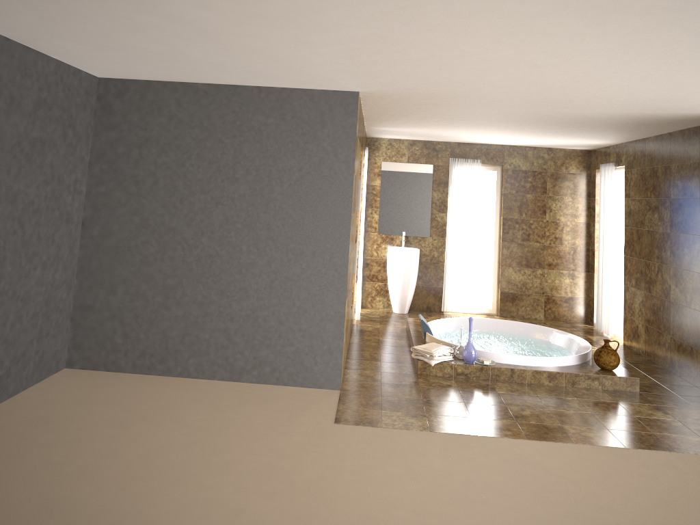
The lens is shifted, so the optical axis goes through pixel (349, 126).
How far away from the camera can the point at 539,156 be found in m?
8.79

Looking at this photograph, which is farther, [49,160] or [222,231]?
[222,231]

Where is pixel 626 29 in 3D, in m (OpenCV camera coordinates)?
(1.38, -0.49, 2.94)

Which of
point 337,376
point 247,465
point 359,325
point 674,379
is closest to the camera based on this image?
point 247,465

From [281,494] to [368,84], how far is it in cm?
288

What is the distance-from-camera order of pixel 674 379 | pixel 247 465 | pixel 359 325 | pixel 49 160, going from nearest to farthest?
1. pixel 247 465
2. pixel 49 160
3. pixel 674 379
4. pixel 359 325

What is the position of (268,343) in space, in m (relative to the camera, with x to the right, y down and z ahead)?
(-0.68, 1.81, 4.93)

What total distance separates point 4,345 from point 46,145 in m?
1.44

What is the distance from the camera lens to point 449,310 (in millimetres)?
8531

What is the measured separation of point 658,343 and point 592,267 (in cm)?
209

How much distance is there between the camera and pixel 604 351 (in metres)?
5.53

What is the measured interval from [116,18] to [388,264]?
597 cm

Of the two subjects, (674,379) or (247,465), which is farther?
(674,379)

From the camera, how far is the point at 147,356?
496 centimetres

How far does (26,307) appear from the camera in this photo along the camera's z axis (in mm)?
4370

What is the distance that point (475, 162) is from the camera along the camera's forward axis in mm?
8796

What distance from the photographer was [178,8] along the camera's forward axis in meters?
3.08

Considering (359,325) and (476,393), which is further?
(359,325)

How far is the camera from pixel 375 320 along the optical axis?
7704mm

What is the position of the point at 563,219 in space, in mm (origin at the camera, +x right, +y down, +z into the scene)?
(3132, 1366, 8662)

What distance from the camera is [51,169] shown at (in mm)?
4600

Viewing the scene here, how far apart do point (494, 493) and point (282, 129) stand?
121 inches

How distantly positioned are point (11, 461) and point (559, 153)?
757 centimetres
